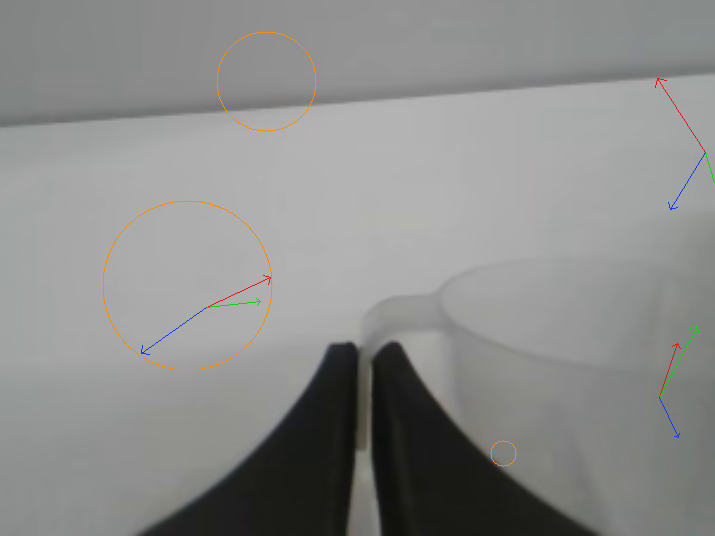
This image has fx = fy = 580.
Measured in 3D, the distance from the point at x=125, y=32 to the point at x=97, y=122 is 6.2 centimeters.
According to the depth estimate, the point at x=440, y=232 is 27.7 centimeters from the camera.
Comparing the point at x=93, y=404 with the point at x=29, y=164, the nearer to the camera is the point at x=93, y=404.
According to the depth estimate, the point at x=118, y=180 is 31.5 centimeters from the camera.
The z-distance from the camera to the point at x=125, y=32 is 32.9 centimeters.
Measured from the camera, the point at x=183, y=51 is 34.1 centimeters away.
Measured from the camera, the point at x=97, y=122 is 36.1 centimeters away.
